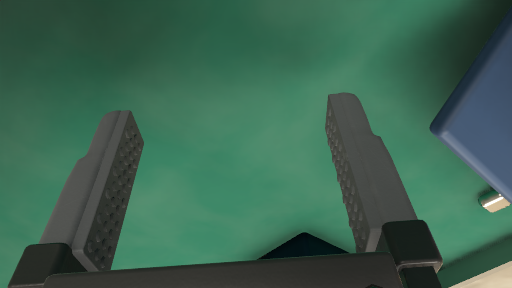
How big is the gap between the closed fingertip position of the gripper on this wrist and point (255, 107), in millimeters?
34

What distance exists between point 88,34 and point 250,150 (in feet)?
0.293

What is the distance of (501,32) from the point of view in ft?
0.393

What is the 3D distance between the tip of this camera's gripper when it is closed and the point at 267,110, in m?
0.037

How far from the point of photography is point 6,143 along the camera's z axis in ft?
0.563

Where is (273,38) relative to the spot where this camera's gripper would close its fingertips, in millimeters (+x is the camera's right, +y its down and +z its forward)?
(16, -32, 9)

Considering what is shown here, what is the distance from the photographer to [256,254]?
10.16 inches

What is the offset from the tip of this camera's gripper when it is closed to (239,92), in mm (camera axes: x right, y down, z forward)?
(2, -14, 26)

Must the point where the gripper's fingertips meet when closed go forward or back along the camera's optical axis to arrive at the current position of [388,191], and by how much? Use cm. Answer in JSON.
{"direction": "back", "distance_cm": 3.9}

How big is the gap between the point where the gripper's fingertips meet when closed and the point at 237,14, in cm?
3.9

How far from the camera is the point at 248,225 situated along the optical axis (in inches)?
9.08

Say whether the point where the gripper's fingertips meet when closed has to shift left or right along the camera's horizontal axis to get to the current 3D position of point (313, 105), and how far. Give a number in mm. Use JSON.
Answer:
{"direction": "right", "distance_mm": 35}

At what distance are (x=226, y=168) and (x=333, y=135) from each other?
8.6cm

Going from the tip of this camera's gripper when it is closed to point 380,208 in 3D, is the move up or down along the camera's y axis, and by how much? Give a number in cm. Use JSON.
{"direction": "down", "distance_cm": 2.5}

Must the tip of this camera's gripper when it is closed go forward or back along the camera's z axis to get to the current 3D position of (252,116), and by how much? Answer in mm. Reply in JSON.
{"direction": "forward", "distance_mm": 36}

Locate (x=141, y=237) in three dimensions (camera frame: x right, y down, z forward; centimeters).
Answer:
(-7.6, 6.2, 23.6)

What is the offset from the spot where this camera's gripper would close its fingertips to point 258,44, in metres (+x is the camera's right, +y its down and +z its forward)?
(0.010, -0.030, 0.010)

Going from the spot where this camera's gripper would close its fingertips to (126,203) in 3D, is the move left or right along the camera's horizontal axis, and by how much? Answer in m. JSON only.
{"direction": "left", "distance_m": 0.032}

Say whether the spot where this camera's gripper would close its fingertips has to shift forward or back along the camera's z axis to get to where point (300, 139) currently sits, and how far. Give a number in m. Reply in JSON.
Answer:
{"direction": "forward", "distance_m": 0.048}

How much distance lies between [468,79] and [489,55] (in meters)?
0.010
